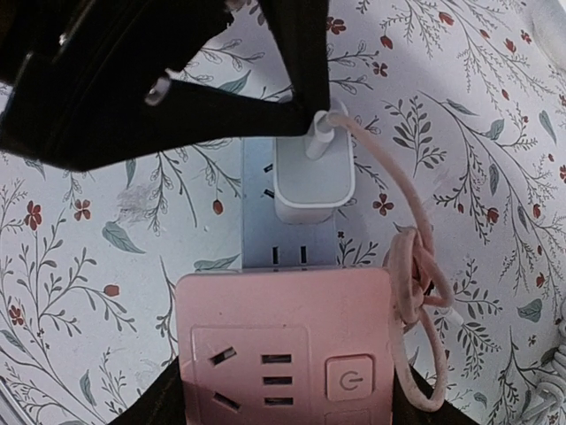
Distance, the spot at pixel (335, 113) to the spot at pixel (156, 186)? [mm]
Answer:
118mm
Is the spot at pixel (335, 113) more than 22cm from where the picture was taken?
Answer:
no
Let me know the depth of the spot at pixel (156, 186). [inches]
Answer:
6.6in
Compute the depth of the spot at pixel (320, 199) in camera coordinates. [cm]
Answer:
10.2cm
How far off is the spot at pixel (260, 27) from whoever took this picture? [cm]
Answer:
18.0cm
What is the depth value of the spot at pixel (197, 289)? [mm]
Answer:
74mm
